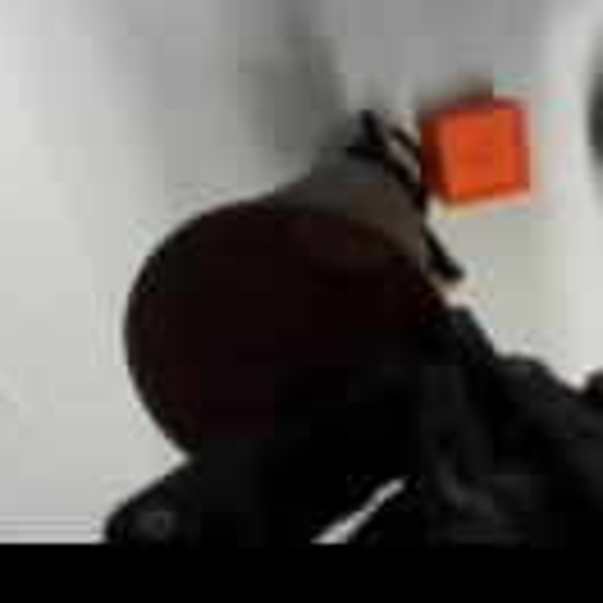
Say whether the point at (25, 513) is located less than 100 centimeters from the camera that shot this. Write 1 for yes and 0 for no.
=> 1
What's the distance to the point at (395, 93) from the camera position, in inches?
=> Roughly 14 inches.
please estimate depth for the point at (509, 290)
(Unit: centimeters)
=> About 40 centimeters.
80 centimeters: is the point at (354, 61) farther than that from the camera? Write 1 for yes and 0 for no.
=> 0
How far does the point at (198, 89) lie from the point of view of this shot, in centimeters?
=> 35 centimeters or so.
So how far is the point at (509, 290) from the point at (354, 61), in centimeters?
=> roughly 20 centimeters
